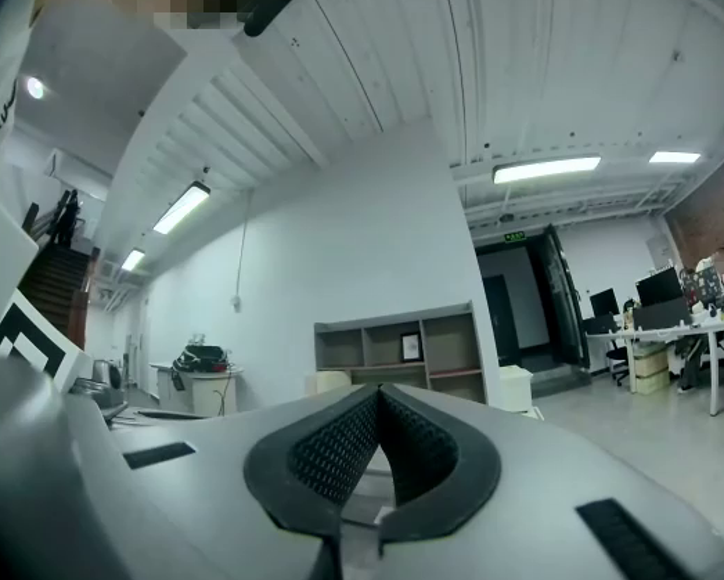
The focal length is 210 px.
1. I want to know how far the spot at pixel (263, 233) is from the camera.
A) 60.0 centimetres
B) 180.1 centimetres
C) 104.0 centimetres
B) 180.1 centimetres
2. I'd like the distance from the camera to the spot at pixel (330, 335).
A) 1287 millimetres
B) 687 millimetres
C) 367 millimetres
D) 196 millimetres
A) 1287 millimetres
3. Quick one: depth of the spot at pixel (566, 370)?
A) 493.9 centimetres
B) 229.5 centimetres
B) 229.5 centimetres
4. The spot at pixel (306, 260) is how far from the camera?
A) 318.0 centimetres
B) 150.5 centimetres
B) 150.5 centimetres
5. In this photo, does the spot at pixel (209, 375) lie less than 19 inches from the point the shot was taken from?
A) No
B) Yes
A) No
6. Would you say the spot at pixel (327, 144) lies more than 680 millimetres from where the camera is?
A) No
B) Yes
B) Yes
